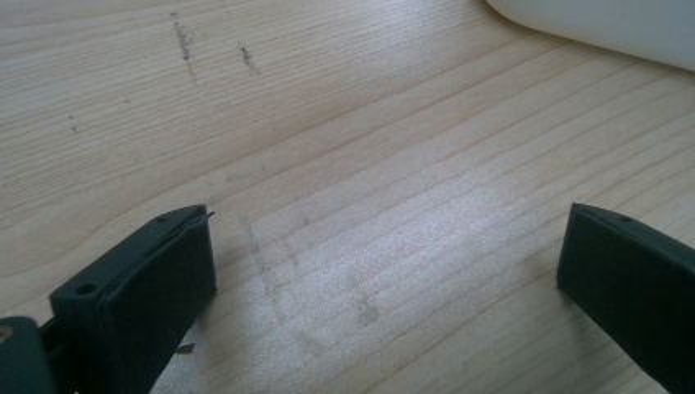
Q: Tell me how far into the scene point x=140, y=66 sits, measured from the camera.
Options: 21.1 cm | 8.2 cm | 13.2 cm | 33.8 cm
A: 13.2 cm
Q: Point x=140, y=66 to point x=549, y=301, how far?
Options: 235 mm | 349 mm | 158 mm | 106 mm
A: 158 mm
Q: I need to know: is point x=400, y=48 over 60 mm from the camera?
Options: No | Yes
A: Yes
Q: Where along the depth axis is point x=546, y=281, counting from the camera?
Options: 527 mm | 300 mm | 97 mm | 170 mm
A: 97 mm
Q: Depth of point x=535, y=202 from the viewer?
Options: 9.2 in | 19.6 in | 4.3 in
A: 4.3 in
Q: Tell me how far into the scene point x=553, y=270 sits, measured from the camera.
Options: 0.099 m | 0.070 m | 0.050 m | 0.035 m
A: 0.099 m
